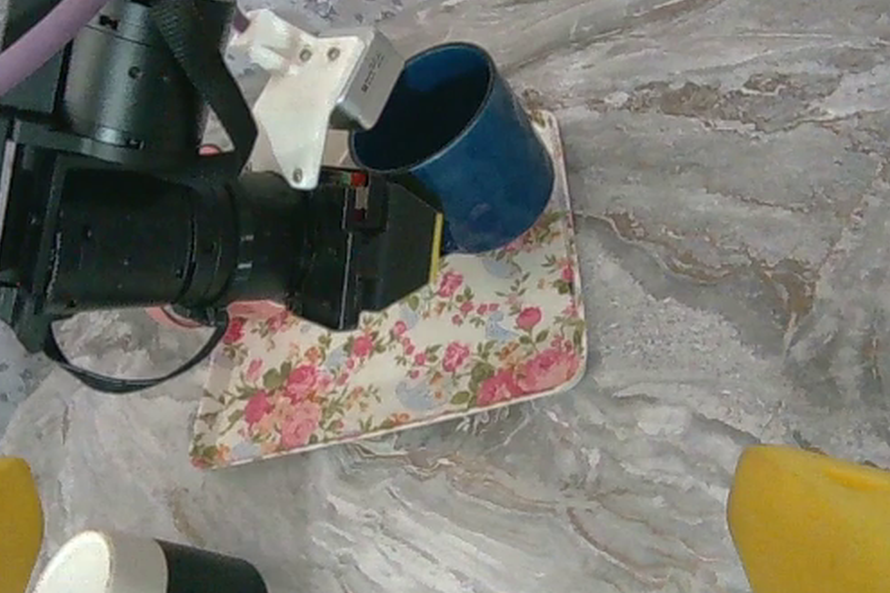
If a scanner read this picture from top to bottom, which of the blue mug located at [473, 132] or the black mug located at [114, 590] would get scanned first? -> The blue mug
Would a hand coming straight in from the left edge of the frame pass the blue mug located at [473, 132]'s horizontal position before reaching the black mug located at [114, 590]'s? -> No
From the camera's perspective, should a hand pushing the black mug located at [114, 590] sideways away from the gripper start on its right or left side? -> Right
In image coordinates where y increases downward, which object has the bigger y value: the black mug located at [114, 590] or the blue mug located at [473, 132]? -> The black mug
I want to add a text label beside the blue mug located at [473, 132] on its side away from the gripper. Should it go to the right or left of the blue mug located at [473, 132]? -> Right
